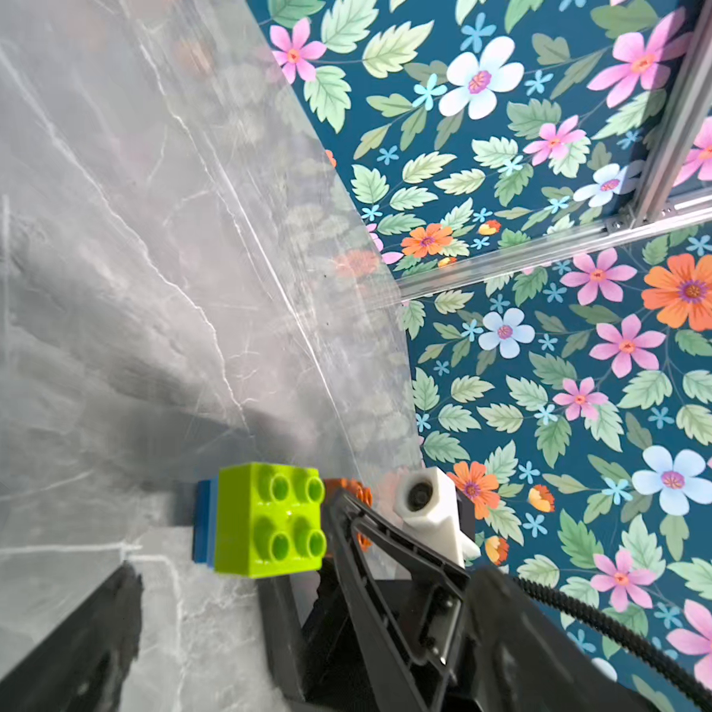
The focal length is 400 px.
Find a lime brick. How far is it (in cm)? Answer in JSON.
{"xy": [267, 535], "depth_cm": 11.8}
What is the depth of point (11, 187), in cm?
12.6
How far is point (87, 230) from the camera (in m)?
0.149
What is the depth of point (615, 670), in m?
0.063
